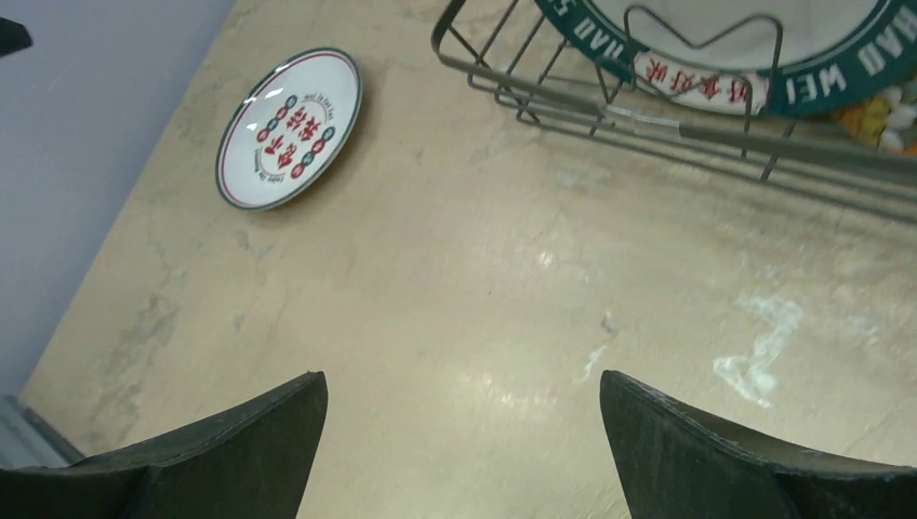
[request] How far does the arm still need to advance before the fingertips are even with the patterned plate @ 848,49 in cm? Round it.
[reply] ~14 centimetres
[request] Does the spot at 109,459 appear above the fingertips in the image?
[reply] no
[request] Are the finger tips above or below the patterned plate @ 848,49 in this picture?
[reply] below
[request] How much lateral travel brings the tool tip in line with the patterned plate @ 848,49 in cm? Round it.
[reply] right: 18 centimetres
